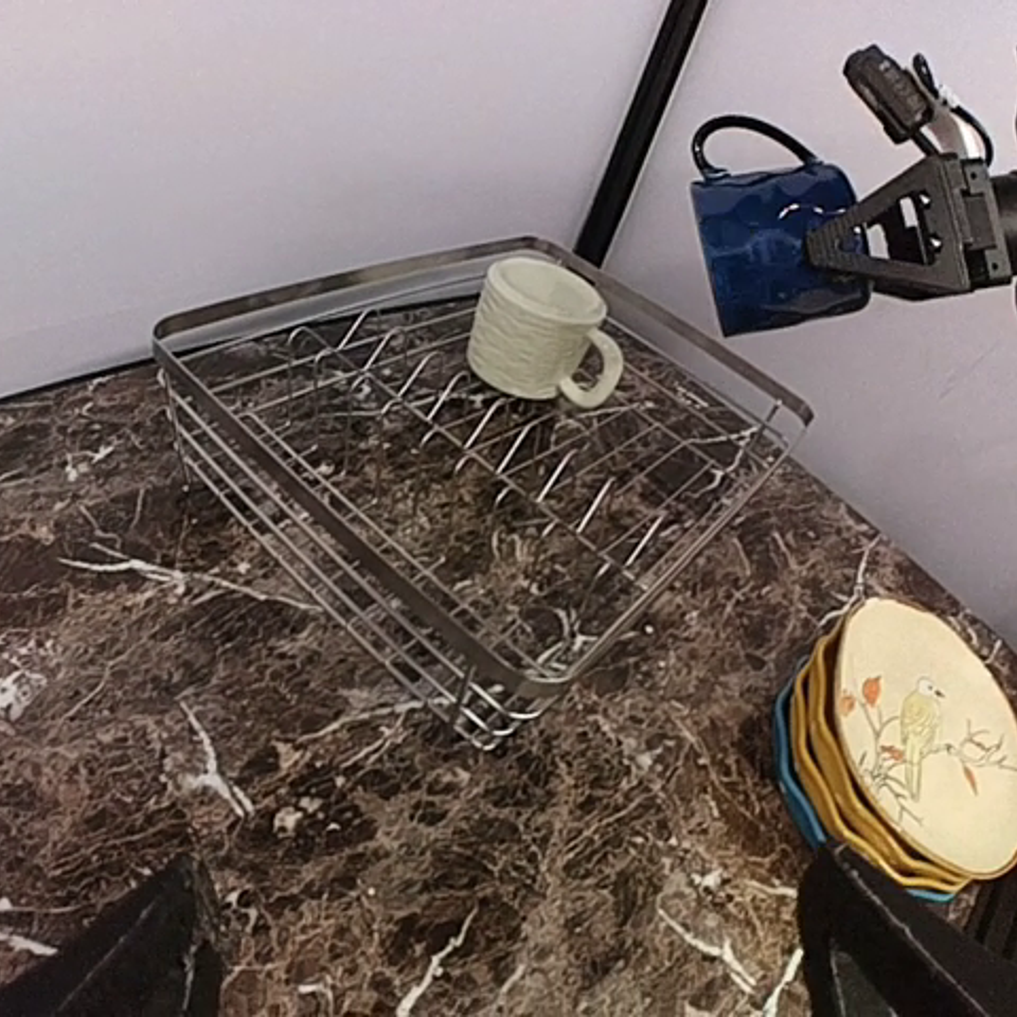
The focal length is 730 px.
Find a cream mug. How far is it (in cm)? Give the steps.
Location: (534, 329)
Edge pixels: (475, 317), (618, 345)
Span in pixels = √((618 − 475)² + (345 − 317)²) = 146 px
Actual span ≈ 11.8 cm
Depth = focal length × actual span / span in pixels = 730 × 11.8 / 146 = 59.0 cm
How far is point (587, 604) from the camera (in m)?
0.479
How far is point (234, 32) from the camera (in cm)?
42.3
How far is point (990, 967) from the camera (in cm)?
5.3
